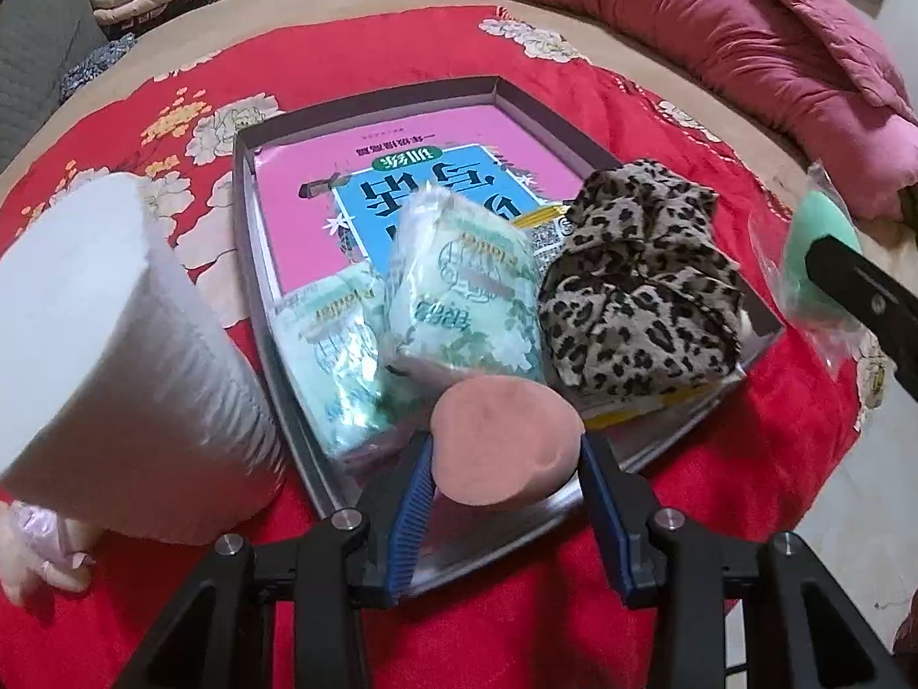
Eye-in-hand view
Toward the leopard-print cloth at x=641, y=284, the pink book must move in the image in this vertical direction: down.
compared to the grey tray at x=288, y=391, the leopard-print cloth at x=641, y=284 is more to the right in this shot.
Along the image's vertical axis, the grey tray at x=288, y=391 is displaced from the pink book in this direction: down.
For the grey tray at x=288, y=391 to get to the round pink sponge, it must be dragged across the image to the right.
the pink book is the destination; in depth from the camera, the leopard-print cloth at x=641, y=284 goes farther
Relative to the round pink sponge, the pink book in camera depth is farther.
